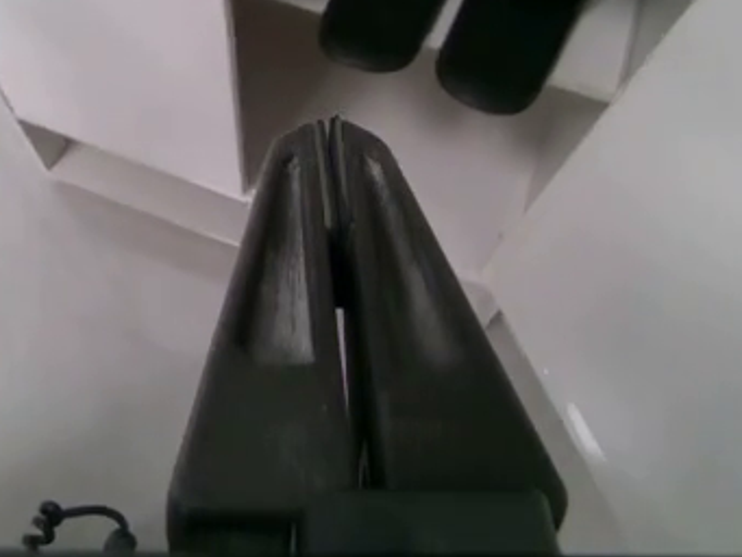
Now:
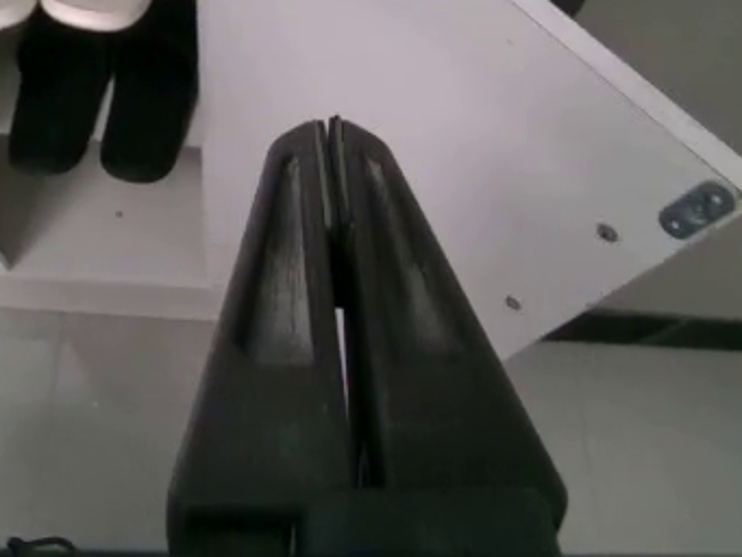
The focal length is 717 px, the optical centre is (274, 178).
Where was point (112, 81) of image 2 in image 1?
out of view
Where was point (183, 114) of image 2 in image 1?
[557, 43]
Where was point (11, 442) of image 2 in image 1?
[179, 393]
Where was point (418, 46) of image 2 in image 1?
out of view
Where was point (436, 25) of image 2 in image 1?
out of view
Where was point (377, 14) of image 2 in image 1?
out of view
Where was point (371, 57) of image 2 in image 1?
out of view
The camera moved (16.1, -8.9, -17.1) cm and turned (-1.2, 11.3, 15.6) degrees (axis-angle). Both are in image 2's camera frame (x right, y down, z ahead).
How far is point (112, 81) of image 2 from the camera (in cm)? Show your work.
In image 1: out of view, so can't triangulate
Depth ≈ 76.4 cm
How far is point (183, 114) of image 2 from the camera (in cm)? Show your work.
In image 1: (557, 43)
Lens distortion: small
Without the rotation = (557, 43) rotated by (1.2, -11.3, -15.6) degrees = (361, -15)
Disparity in x = 361 − 183 = 178 px
Pixels from centre = 361 − 274 = 87 px
Depth = (focal length × move right − pixels from centre × move ahead) / disparity = (717 × 16.1 − 87 × (-17.1)) / 178 = (11543.7 − (-1487.7)) / 178 = 13031.4 / 178 = 73.2 cm
